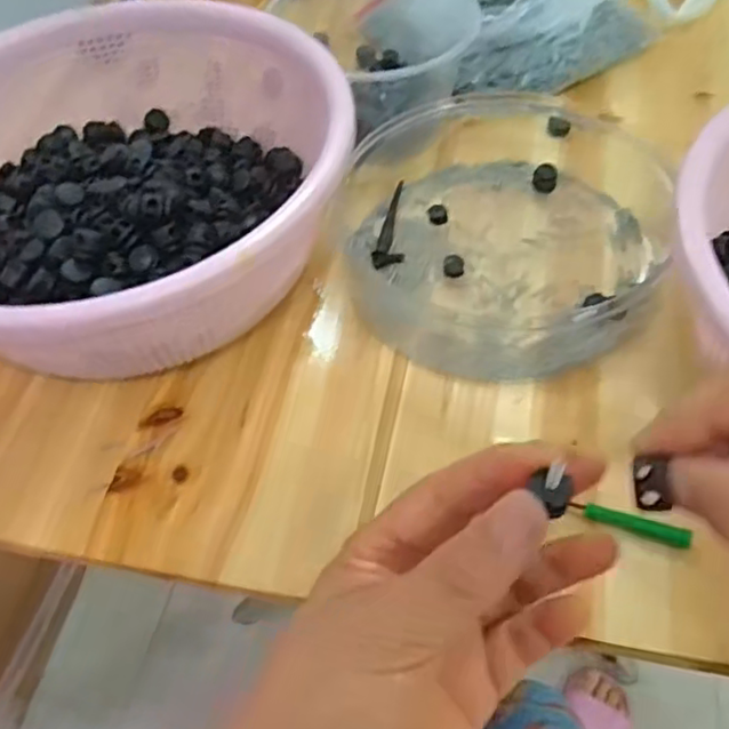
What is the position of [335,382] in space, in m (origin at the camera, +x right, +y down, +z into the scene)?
(-0.017, 0.010, 0.422)

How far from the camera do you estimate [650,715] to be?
1.026 meters

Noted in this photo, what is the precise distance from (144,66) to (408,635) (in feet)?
1.845

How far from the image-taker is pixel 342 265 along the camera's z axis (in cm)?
47.1

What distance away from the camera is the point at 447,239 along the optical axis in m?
0.478

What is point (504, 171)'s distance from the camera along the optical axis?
520 mm

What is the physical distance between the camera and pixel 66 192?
440 millimetres

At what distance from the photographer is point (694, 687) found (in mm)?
1014

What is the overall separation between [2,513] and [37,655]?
817mm

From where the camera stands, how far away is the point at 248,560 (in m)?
0.364

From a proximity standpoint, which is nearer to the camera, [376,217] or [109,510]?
[109,510]

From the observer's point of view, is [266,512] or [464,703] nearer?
[464,703]

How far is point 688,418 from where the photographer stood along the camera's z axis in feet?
0.697

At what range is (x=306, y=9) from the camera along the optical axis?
0.665 meters

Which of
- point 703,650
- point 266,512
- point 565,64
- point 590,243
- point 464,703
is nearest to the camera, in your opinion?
point 464,703

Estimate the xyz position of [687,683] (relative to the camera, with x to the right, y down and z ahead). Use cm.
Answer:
(44.6, 44.1, 101.7)

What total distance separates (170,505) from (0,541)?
90 mm

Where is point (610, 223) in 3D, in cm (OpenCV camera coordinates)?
(16.0, -9.2, 47.9)

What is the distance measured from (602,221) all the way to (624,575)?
0.241 metres

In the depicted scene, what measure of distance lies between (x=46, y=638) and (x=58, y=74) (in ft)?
2.694

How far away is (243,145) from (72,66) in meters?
0.225

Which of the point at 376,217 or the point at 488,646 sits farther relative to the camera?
the point at 376,217

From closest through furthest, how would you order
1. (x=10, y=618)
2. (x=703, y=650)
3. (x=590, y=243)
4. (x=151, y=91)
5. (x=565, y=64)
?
(x=703, y=650) → (x=590, y=243) → (x=565, y=64) → (x=151, y=91) → (x=10, y=618)
